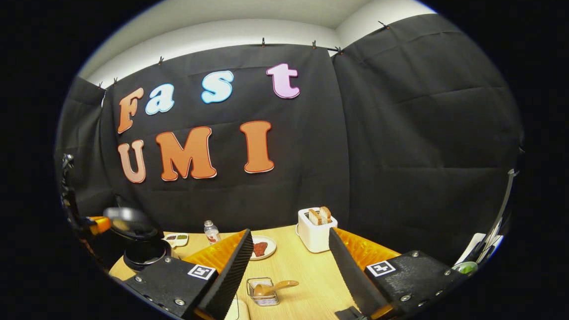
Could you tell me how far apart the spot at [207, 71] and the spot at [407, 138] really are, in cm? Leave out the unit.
117.8
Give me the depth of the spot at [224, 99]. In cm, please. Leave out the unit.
79.0
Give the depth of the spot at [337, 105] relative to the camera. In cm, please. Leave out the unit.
91.6
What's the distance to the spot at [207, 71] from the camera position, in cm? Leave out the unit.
75.3
